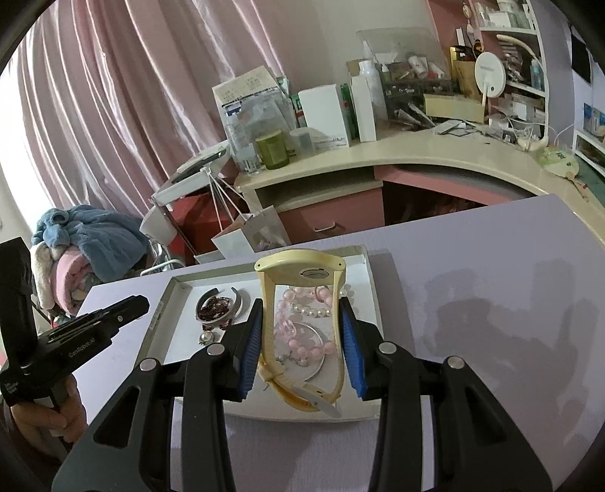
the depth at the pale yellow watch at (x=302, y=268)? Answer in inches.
roughly 5 in
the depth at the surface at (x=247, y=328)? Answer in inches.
roughly 4 in
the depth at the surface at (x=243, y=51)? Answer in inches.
roughly 26 in
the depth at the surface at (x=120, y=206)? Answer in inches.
roughly 38 in
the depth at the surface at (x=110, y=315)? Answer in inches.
roughly 5 in
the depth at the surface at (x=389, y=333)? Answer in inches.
roughly 8 in
